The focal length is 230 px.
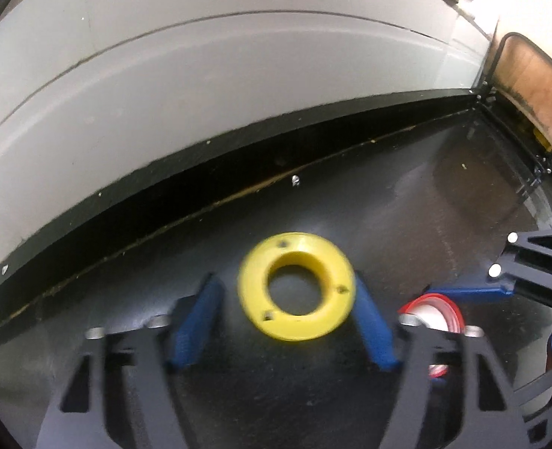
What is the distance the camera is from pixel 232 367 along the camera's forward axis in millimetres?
96

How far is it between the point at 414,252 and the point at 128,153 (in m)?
0.178

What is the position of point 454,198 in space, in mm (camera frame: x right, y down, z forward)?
(156, -21, 158)

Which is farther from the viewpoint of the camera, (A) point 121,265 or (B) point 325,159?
(B) point 325,159

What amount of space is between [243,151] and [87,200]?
9.5 cm

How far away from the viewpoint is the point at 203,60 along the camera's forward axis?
82mm

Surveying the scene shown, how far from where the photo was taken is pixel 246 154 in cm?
12.6

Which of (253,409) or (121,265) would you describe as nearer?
(253,409)

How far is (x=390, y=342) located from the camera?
0.069m

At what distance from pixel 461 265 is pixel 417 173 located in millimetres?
88

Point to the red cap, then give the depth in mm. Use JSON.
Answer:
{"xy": [437, 311], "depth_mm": 99}

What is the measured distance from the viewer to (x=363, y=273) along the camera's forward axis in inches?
4.86

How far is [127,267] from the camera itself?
0.118m

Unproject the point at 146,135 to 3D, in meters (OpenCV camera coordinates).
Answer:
(-0.065, -0.044, 0.097)

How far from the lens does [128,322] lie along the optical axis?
3.99 inches

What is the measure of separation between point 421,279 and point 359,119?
123 millimetres

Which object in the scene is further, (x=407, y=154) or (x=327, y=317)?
(x=407, y=154)

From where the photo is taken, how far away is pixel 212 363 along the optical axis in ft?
0.315

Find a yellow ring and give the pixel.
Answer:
(297, 291)
